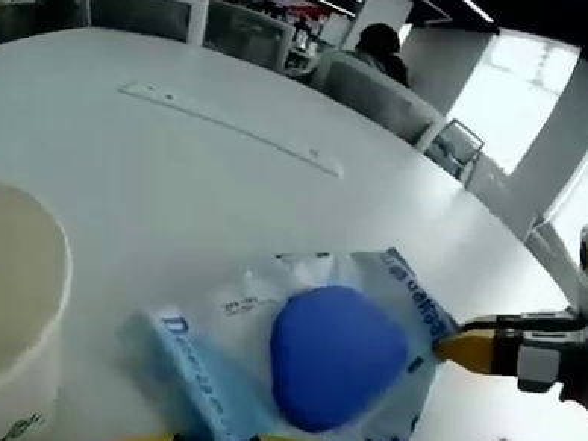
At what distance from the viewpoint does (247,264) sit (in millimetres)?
199

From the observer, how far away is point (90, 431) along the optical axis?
0.091m

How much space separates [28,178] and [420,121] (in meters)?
1.114

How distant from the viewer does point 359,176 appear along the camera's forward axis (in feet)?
1.276

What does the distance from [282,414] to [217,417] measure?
0.118 ft

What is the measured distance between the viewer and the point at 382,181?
41.3 cm

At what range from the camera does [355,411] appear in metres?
0.141

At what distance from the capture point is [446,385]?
0.192 metres

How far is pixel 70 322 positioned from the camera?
124 mm

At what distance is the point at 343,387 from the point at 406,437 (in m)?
0.051

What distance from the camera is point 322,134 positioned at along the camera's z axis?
45.8cm

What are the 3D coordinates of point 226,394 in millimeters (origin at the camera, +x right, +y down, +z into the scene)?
(-27, 72, 117)

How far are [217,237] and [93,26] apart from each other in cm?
104.4

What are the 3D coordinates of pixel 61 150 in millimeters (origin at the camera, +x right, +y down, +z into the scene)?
(-192, -71, 220)

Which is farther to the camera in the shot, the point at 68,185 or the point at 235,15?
the point at 235,15

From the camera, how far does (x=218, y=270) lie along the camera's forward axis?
7.28 inches

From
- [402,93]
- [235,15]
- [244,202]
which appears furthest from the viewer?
[235,15]

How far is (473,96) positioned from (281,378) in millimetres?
4228

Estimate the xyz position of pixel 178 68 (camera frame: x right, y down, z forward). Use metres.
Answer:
(-0.187, -0.277, 0.501)

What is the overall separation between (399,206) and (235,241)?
9.21 inches

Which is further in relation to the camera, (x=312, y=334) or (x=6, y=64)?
(x=6, y=64)

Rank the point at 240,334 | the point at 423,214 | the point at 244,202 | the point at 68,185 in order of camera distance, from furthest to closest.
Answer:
the point at 423,214 > the point at 244,202 > the point at 68,185 > the point at 240,334

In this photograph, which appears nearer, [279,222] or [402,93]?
[279,222]
